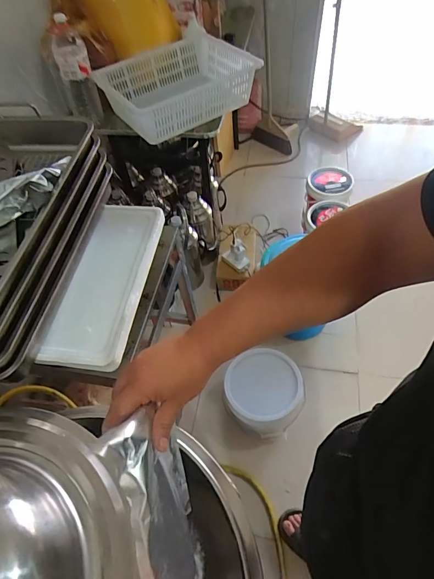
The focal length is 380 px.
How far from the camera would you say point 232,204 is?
172.5cm

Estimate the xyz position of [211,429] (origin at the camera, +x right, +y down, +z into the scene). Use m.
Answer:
(-0.020, 0.479, 1.285)

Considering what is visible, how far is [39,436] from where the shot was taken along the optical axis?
1.952ft

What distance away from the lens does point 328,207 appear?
55.78 inches

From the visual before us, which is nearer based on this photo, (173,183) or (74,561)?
(74,561)

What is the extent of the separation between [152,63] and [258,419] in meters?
1.092

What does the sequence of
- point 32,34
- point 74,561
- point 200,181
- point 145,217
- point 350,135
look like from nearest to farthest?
point 74,561
point 145,217
point 32,34
point 200,181
point 350,135

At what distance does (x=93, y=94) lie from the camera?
1.068m

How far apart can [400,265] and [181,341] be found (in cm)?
23.6

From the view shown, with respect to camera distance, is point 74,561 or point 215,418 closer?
point 74,561

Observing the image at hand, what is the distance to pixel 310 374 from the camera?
55.03 inches

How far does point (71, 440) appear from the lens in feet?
1.951

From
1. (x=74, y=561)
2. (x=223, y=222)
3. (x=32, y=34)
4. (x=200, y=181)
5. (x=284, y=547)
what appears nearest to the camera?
(x=74, y=561)

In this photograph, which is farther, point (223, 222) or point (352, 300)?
point (223, 222)

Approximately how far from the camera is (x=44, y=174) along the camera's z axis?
67.4 cm

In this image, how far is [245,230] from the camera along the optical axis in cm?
164.8

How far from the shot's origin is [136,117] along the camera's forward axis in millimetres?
1033

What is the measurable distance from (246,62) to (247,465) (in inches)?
48.82

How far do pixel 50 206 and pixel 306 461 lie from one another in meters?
1.129

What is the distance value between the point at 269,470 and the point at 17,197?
43.59 inches

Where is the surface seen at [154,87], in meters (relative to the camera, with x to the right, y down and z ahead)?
(-0.197, -0.634, 1.180)

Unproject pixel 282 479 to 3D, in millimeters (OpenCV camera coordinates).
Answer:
(217, 630, 1248)

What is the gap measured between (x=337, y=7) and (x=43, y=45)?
1010 millimetres
